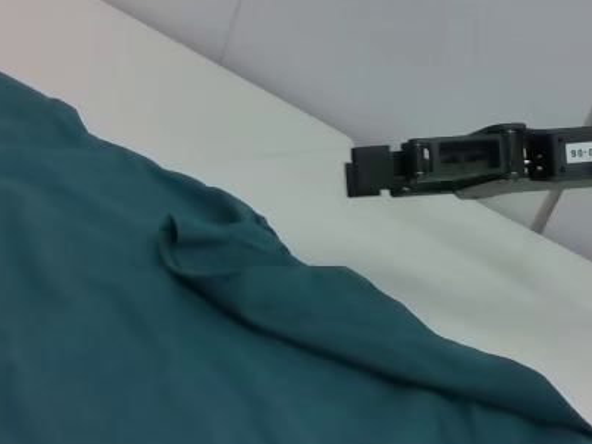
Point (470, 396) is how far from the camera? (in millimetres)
437 mm
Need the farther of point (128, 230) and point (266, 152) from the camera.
point (266, 152)
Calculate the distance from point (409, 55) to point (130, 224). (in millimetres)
455 mm
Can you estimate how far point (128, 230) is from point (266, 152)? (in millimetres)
267 mm
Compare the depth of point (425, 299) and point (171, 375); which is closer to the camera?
point (171, 375)
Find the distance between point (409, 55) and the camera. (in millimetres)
866 mm
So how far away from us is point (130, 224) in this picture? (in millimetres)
491 mm
